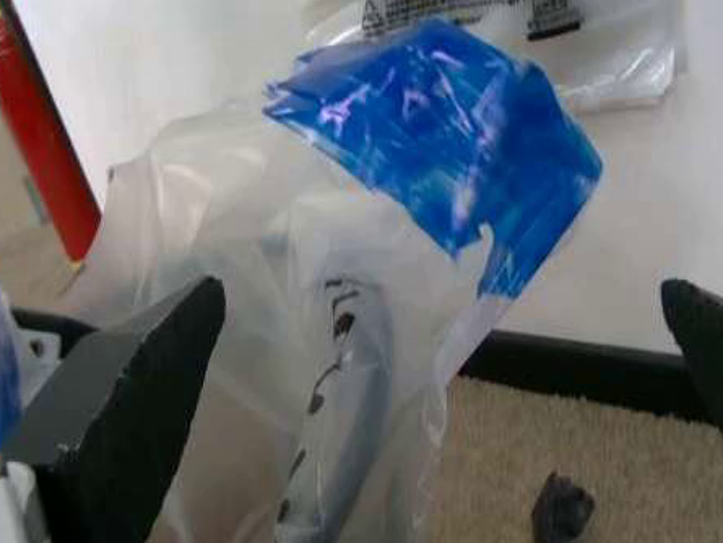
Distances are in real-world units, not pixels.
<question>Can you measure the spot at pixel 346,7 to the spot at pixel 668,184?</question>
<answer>11.4 in</answer>
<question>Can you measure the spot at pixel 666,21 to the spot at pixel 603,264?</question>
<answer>6.2 in</answer>
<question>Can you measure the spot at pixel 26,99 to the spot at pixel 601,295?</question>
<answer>37.9 in</answer>
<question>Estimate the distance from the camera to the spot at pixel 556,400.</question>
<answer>20.1 in</answer>
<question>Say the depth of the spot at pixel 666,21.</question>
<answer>13.7 in</answer>
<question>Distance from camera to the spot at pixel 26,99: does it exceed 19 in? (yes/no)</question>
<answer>Yes</answer>
